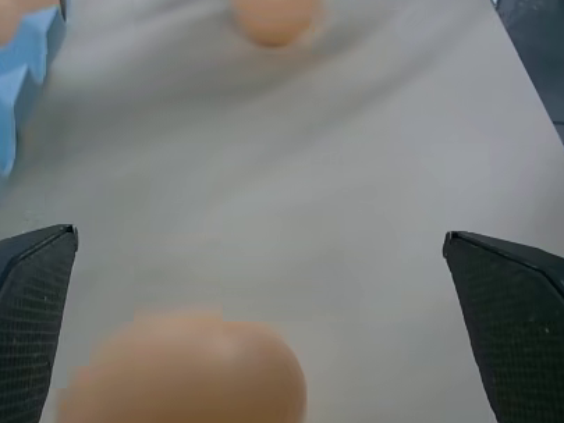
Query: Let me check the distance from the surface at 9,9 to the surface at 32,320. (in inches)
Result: 7.7 in
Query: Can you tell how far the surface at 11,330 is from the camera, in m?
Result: The surface at 11,330 sits about 0.068 m away.
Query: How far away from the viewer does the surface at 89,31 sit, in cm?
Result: It's about 26.7 cm away.
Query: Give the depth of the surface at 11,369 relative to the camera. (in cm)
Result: Around 6.8 cm.
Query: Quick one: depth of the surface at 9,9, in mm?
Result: Approximately 222 mm.
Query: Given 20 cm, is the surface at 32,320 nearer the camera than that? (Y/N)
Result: Y
